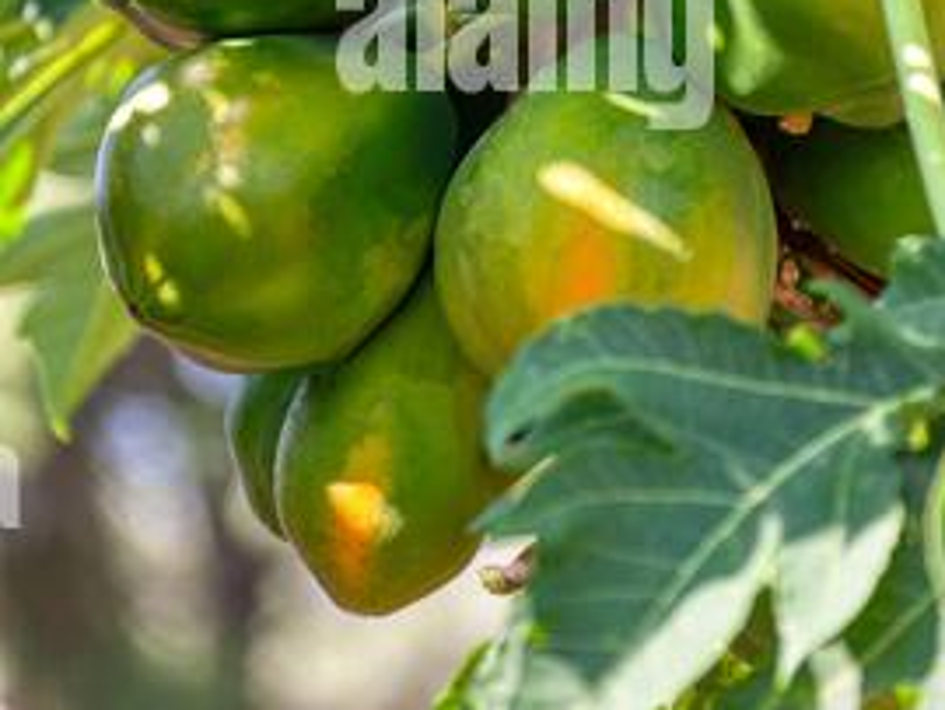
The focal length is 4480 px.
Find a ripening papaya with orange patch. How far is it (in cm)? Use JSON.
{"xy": [386, 463], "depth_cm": 193.0}
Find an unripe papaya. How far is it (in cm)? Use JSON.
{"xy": [267, 201], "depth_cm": 192.2}
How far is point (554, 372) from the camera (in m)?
1.57
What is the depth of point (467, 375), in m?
1.95
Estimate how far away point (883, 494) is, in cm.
157.7
